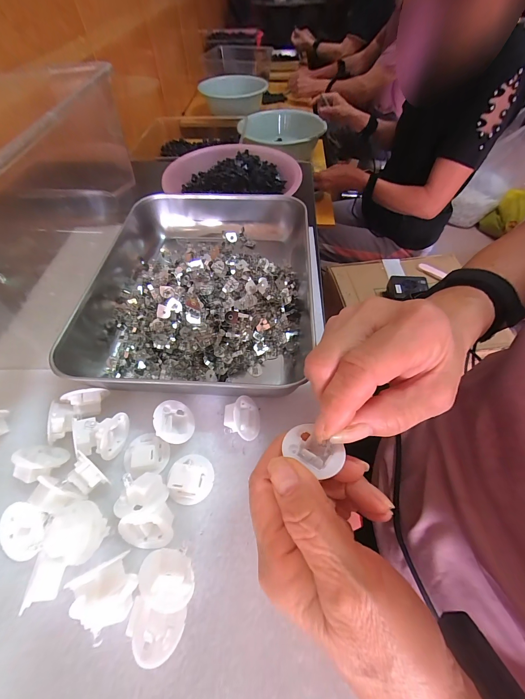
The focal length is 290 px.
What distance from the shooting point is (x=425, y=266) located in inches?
29.05

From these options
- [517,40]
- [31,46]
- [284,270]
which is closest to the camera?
[284,270]

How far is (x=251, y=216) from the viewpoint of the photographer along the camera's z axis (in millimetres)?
353

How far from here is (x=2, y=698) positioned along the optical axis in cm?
15.0

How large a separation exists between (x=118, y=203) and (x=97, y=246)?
0.071 m

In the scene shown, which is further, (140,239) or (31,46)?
(31,46)

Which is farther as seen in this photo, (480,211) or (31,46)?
(480,211)

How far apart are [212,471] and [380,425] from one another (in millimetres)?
124

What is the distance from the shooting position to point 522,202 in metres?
1.546

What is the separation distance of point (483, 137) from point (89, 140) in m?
0.758

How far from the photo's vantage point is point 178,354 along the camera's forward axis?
25.1 cm

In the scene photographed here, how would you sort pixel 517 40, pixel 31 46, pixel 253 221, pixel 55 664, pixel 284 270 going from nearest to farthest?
pixel 55 664 < pixel 284 270 < pixel 253 221 < pixel 31 46 < pixel 517 40

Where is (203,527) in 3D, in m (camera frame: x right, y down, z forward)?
(-0.039, 0.118, 0.191)

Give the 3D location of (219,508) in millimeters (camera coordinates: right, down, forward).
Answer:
(-29, 109, 197)

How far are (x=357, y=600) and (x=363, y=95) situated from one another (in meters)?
1.862

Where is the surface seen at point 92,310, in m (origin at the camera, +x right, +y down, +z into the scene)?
(-0.169, -0.039, 0.285)

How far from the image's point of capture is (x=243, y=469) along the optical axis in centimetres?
21.1

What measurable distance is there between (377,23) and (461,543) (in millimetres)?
2321

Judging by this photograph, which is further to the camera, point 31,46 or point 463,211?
point 463,211

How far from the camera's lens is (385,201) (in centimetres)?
76.2

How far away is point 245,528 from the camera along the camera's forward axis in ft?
0.616

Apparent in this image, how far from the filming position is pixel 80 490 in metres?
0.188

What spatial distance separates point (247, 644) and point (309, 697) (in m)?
0.037
